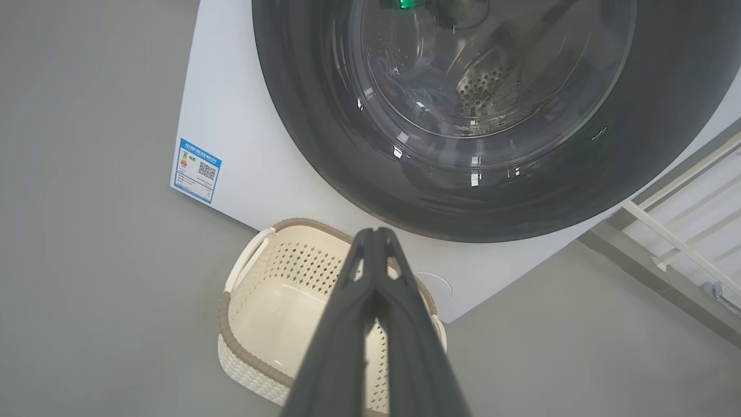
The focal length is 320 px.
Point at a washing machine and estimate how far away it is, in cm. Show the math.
Position in the image: (446, 96)
Endpoints: (177, 136), (713, 136)
Size in the image = 713 - 177 = 536 px
Real size ≈ 72.9 cm
Depth = focal length × real size / size in the image = 320 × 72.9 / 536 = 43.5 cm
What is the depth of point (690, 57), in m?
0.293
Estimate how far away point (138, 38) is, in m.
0.796
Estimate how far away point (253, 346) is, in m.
0.479
